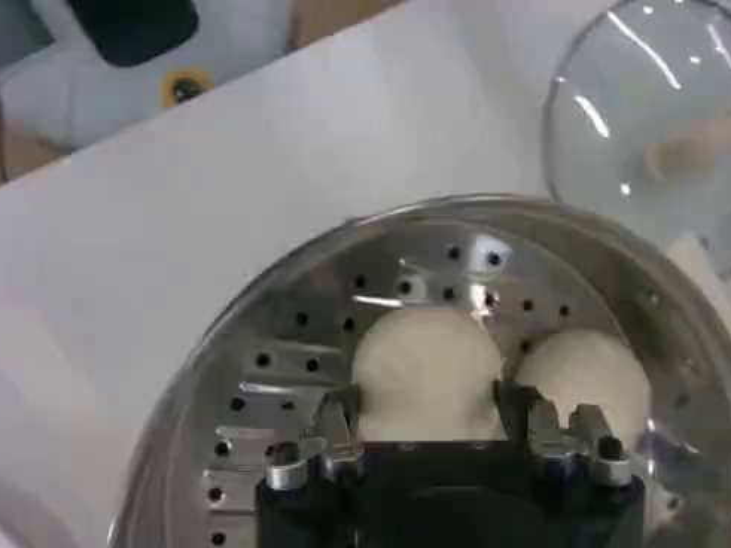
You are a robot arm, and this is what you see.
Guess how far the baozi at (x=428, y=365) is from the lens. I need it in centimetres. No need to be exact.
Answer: Maybe 19 centimetres.
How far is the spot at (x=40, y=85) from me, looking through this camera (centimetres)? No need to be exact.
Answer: Depth: 82 centimetres.
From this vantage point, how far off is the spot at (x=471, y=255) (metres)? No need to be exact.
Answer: I'd estimate 0.26 metres.
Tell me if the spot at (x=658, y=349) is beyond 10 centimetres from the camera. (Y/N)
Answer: Y.
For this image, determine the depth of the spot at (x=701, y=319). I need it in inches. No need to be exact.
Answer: Maybe 8 inches.
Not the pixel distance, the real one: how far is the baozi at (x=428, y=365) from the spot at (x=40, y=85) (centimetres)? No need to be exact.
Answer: I get 90 centimetres.
